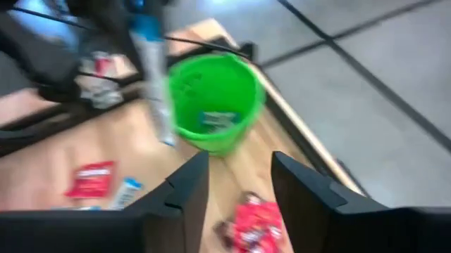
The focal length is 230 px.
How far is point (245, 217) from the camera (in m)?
0.36
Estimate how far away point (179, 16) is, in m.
2.20
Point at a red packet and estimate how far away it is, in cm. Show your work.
Location: (93, 175)
Edge pixels: (90, 164), (90, 197)
Size in the image = 197 - 164 = 33 px
Real size ~ 6.6 cm
Depth = focal length * real size / size in the image = 230 * 6.6 / 33 = 46.0 cm
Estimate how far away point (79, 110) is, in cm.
49.3
